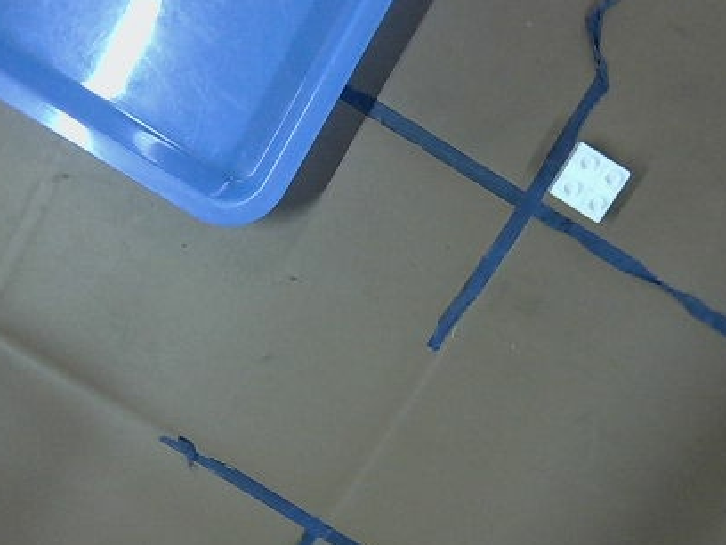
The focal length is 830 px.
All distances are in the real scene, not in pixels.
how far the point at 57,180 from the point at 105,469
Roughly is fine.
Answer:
18cm.
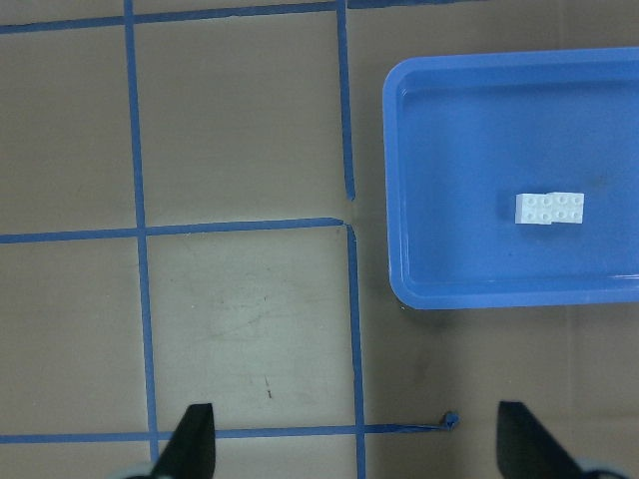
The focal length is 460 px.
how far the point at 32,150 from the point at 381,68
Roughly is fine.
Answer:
41cm.
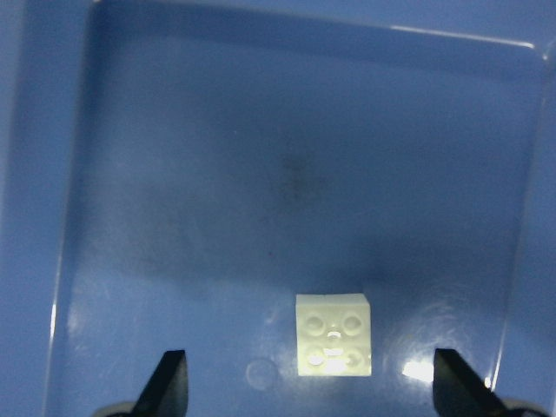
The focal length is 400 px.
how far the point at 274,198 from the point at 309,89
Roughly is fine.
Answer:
5cm.
